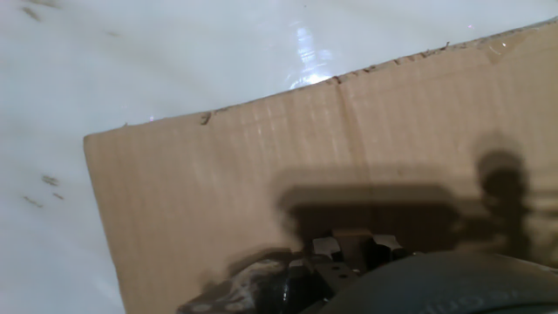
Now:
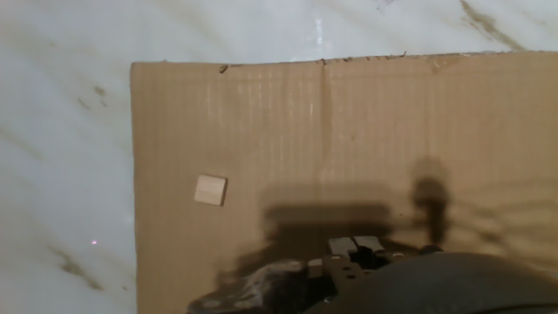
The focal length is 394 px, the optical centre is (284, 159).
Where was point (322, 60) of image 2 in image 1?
[334, 78]
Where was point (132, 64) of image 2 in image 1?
[85, 137]
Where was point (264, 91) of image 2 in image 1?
[266, 135]
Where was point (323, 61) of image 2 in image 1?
[336, 79]
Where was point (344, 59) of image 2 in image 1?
[365, 70]
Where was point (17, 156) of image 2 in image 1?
out of view
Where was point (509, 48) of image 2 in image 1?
out of view
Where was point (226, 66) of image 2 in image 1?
[209, 114]
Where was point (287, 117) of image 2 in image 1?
[304, 164]
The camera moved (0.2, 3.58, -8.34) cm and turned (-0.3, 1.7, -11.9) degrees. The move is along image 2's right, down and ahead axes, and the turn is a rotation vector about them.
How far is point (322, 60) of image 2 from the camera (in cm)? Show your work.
Match in image 1: (334, 78)
Lens distortion: small
With the camera's turn undone = (334, 78) rotated by (0.3, -1.7, 11.9) degrees = (338, 87)
Disparity in y = 87 - 60 = 27 px
Pixels from centre = 87 - 159 = -72 px
Depth = (focal length · move down - pixels from centre · move ahead) / disparity = (394 · 3.58 - (-72) · (-8.34)) / 27 = (1410.52 - 600.48) / 27 = 810.04 / 27 = 30.0 cm
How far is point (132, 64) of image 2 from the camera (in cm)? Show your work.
Match in image 1: (85, 137)
Lens distortion: small
With the camera's turn undone = (85, 137) rotated by (0.3, -1.7, 11.9) degrees = (79, 92)
Disparity in x = 79 - 132 = -53 px
Pixels from centre = 79 - 284 = -205 px
Depth = (focal length · move right - pixels from centre · move ahead) / disparity = (394 · 0.2 - (-205) · (-8.34)) / (-53) = (78.8 - 1709.7) / (-53) = -1630.9 / (-53) = 30.8 cm
